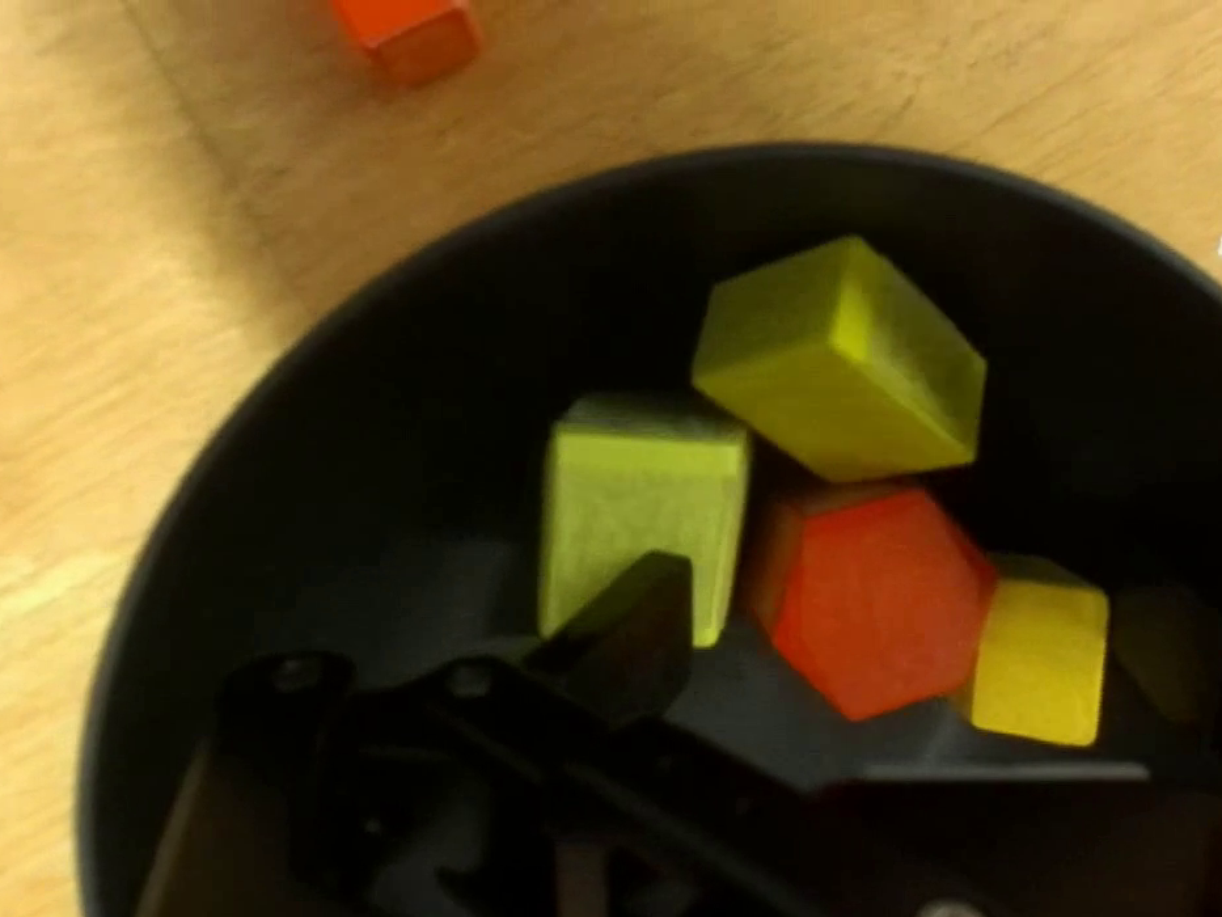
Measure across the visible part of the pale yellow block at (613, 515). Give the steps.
Physical size ≈ 3.0 cm
Edge pixels: (542, 510), (743, 525)
Size in the image = √((743 - 542)² + (525 - 510)²) = 202 px
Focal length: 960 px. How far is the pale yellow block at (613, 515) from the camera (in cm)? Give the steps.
Depth = focal length × physical size / size in the image = 960 × 3.0 / 202 = 14.3 cm
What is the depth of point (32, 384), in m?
0.159
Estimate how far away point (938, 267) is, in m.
0.132
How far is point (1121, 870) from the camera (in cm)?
8.2
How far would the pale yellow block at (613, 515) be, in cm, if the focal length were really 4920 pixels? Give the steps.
Depth = focal length × physical size / size in the image = 4920 × 3.0 / 202 = 73.1 cm
